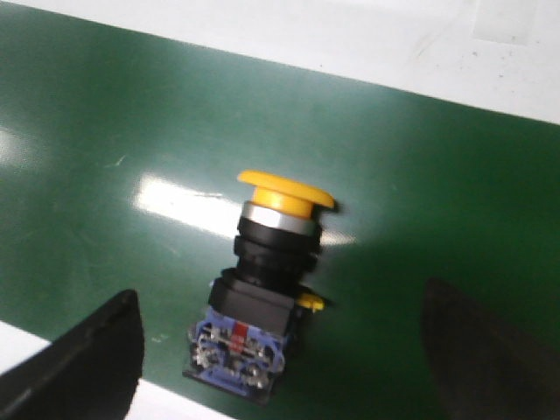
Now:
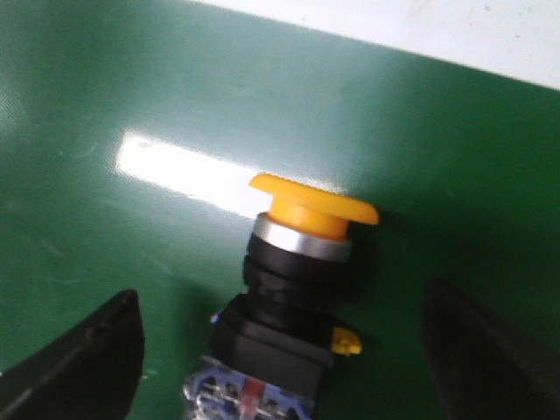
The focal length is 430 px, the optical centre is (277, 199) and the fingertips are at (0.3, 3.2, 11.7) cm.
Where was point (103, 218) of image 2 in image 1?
[128, 215]
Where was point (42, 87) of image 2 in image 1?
[83, 112]
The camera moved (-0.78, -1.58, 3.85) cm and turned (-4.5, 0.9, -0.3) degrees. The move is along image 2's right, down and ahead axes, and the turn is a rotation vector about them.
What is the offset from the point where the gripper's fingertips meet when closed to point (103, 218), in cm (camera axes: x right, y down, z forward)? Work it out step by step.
Match in image 1: (128, 215)
Lens distortion: small
With the camera's turn undone = (128, 215) rotated by (4.5, -0.9, 0.3) degrees = (120, 180)
Shift in y = 180 − 218 = -38 px
Pixels from centre = 180 − 199 = -19 px
Depth = (focal length × move down − pixels from centre × move ahead) / shift = (430 × (-1.58) − (-19) × 3.85) / (-38) = (-679.4 − (-73.15)) / (-38) = -606.25 / (-38) = 16.0 cm
Right of the camera = (x − centre x) × depth / focal length = (103 − 277) × 16.0 / 430 = -6.5 cm
Down from the camera = (y − centre y) × depth / focal length = (218 − 199) × 16.0 / 430 = 0.7 cm
Offset = (right, down, depth) − fingertips = (-6.5, 0.7, 16.0) − (0.3, 3.2, 11.7) = (-6.8, -2.5, 4.3) cm
Between the fingers? no
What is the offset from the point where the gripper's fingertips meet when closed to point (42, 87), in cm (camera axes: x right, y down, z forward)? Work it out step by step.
Match in image 1: (83, 112)
Lens distortion: small
With the camera's turn undone = (83, 112) rotated by (4.5, -0.9, 0.3) degrees = (71, 74)
Shift in x = 71 − 42 = 29 px
Pixels from centre = 71 − 277 = -206 px
Depth = (focal length × move right − pixels from centre × move ahead) / shift = (430 × (-0.78) − (-206) × 3.85) / 29 = (-335.4 − (-793.1)) / 29 = 457.7 / 29 = 15.8 cm
Right of the camera = (x − centre x) × depth / focal length = (42 − 277) × 15.8 / 430 = -8.6 cm
Down from the camera = (y − centre y) × depth / focal length = (87 − 199) × 15.8 / 430 = -4.1 cm
Offset = (right, down, depth) − fingertips = (-8.6, -4.1, 15.8) − (0.3, 3.2, 11.7) = (-8.9, -7.3, 4.1) cm
Between the fingers? no
